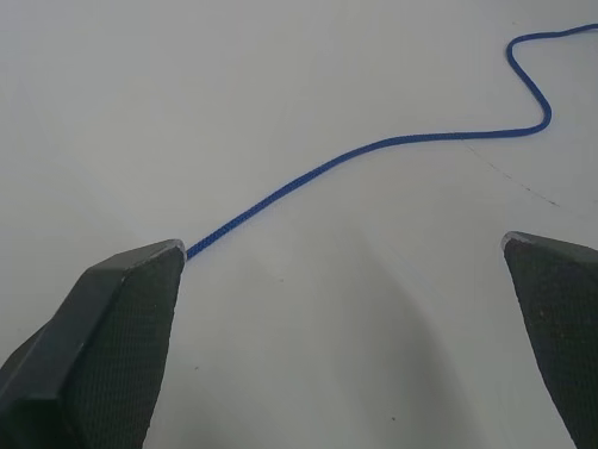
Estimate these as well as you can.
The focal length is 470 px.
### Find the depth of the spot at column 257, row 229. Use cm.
15.4 cm.

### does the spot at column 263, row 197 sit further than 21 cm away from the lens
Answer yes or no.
No.

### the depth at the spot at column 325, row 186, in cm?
16.8 cm.

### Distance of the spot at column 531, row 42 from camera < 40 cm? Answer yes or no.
Yes.

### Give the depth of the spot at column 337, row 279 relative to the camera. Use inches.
5.8 in.

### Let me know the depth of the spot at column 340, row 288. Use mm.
145 mm.

